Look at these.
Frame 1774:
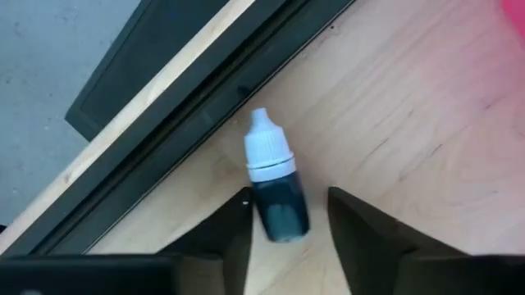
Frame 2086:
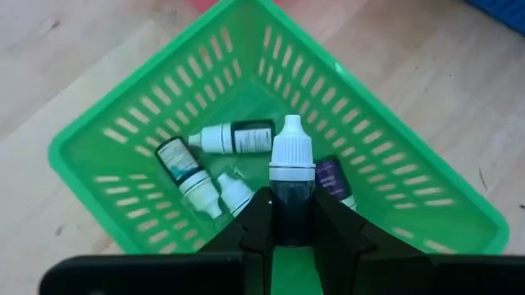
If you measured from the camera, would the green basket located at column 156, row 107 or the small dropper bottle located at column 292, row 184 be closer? The small dropper bottle.
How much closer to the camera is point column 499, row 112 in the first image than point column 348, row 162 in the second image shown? 6.6 cm.
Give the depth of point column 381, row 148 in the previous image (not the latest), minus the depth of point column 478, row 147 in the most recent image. -7.2 cm.
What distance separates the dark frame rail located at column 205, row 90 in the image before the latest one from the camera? 7.8 cm.
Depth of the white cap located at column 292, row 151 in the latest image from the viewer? 9.7 cm.
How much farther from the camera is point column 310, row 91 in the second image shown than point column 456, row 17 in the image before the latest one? 5.2 cm.
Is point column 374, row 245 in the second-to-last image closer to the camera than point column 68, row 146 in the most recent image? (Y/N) Y.
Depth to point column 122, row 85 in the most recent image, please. 11.0 cm.
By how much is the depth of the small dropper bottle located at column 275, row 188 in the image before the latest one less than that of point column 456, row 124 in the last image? 8.0 cm.
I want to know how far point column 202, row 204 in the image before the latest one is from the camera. 10.5 cm.
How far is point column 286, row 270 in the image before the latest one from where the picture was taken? 11.0 cm.
